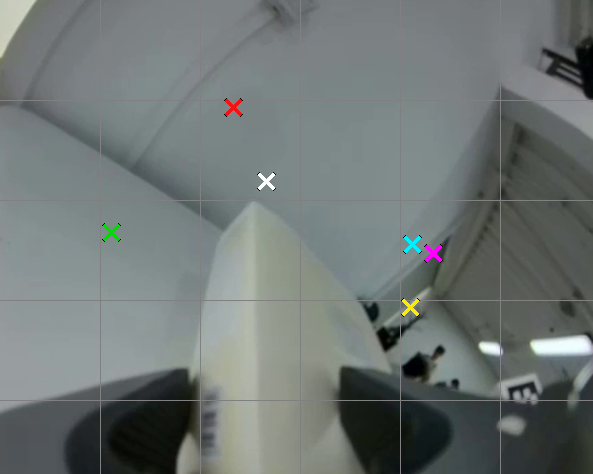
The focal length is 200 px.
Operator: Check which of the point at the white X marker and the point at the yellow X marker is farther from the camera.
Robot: the point at the yellow X marker
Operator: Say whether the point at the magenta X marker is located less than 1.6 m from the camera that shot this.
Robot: no
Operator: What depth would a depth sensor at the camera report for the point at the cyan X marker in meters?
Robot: 1.44 m
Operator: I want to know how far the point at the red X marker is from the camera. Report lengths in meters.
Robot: 0.40 m
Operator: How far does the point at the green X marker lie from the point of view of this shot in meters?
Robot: 0.19 m
